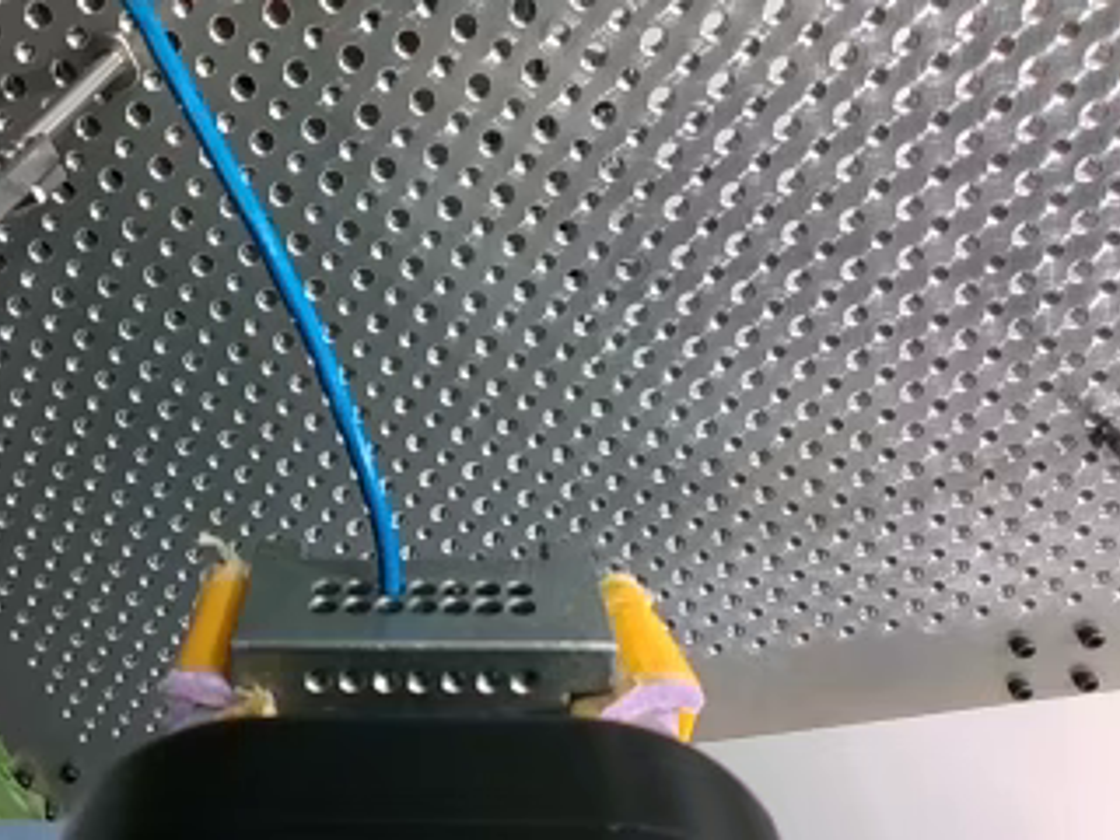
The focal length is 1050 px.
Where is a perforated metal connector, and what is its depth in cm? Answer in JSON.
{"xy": [491, 638], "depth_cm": 11.2}
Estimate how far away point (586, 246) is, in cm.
39.8
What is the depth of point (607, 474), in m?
0.458
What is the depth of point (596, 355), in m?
0.425
